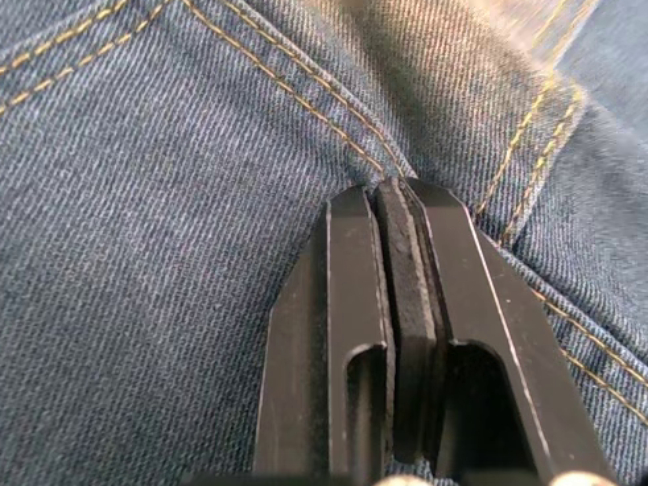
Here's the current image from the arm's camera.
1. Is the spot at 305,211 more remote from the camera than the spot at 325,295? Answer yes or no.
yes
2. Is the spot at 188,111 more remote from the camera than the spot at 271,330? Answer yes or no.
yes
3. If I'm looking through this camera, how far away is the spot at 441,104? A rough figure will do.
10 centimetres
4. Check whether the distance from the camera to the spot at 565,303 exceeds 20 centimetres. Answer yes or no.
no
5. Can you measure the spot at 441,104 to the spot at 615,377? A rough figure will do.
6 centimetres
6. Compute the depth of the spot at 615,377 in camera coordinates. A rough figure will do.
9 centimetres
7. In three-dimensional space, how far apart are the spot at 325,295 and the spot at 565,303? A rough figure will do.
6 centimetres
